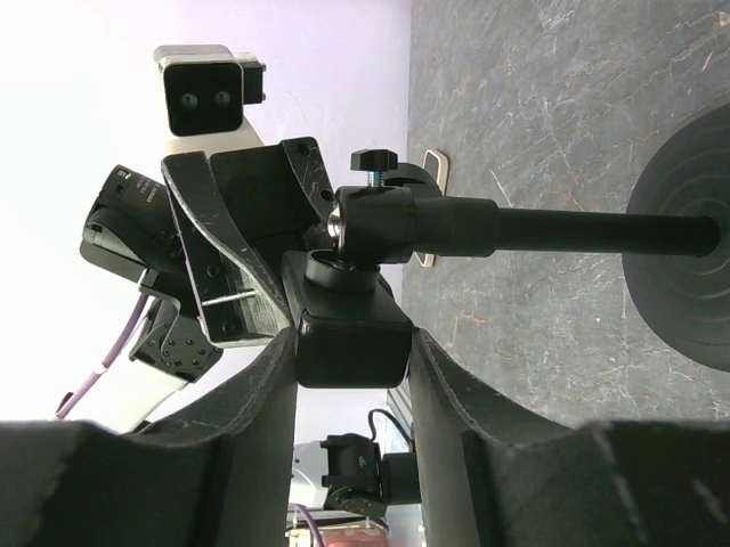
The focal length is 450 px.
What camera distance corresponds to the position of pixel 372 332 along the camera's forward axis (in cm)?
13.3

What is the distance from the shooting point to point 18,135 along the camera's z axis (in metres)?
0.74

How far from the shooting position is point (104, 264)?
12.22 inches

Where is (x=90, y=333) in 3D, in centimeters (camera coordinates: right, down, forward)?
(-48.6, 10.5, 78.8)

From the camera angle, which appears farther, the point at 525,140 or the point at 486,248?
the point at 525,140

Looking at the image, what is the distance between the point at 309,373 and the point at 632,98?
255mm

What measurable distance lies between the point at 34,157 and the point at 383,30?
2.116 ft

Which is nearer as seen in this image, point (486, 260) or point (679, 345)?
point (679, 345)

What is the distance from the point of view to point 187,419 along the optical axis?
7.3 centimetres

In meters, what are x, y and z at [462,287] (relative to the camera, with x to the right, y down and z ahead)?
(0.112, 0.015, 0.504)

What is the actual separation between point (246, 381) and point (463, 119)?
18.79 inches

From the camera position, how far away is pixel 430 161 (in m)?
0.59

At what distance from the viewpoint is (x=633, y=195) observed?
22.8 cm

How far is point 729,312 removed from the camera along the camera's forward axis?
0.17m

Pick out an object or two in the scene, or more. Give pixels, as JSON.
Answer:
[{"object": "phone", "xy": [430, 171]}]

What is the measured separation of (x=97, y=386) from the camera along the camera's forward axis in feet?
1.28

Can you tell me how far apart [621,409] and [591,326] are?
53 millimetres

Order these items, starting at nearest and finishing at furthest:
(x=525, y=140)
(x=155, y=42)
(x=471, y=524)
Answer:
(x=471, y=524), (x=525, y=140), (x=155, y=42)
